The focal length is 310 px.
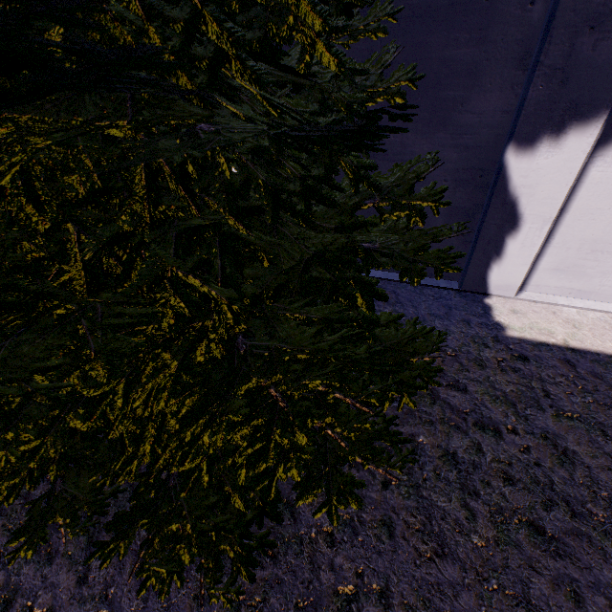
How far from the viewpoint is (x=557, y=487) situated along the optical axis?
141 inches

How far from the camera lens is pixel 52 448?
115 inches

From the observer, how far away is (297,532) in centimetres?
351

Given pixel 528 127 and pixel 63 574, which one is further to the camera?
pixel 528 127

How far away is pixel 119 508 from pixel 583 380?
6.63 metres

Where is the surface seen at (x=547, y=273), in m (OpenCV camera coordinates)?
(4.26, -0.58, 5.39)

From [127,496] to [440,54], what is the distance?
699 centimetres

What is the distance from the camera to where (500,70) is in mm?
3854

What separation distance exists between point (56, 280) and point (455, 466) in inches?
177

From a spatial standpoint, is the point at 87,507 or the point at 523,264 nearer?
the point at 87,507

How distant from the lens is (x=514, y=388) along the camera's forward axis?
4492 mm

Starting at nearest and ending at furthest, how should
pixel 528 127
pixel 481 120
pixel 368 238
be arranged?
pixel 368 238
pixel 528 127
pixel 481 120

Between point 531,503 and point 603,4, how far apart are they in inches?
211

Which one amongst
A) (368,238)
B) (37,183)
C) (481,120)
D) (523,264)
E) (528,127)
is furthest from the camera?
(523,264)

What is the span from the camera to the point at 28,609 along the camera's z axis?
3258mm

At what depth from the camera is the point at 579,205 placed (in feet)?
14.9

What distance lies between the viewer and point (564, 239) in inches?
194

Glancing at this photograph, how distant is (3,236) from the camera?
1.91 metres

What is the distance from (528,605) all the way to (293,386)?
144 inches

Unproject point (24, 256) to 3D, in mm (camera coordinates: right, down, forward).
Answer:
(-1735, -303, 1886)

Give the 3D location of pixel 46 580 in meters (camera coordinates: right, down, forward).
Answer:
(-2.90, 3.07, 3.42)

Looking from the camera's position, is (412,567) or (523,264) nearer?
(412,567)

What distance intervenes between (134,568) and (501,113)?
630 centimetres
